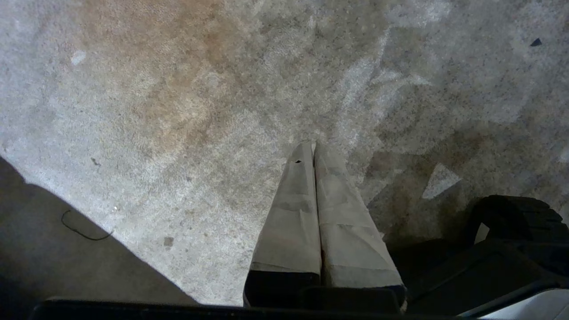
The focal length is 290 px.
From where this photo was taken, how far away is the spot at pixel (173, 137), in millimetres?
472 mm
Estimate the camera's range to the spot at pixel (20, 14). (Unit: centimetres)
42.6 cm
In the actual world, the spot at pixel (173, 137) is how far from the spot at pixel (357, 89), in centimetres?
30.5 cm
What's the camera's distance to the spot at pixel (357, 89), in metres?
0.436 m
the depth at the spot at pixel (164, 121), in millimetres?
464 mm
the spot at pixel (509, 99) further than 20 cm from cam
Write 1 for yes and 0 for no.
1
